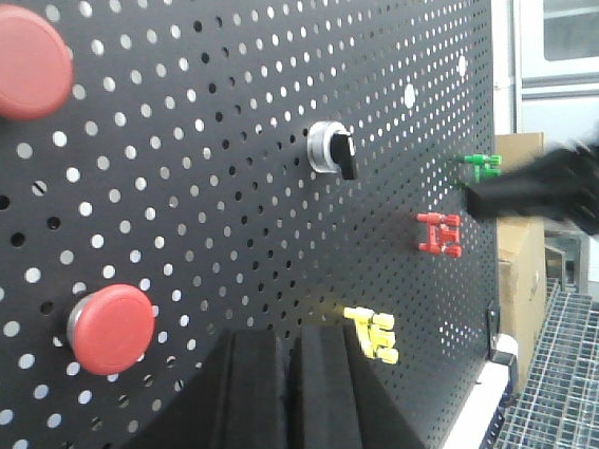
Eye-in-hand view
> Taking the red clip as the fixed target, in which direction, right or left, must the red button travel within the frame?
Right
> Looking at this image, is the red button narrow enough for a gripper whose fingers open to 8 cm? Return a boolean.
True
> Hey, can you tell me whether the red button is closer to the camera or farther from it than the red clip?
Closer
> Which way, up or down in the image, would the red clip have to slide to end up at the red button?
Down
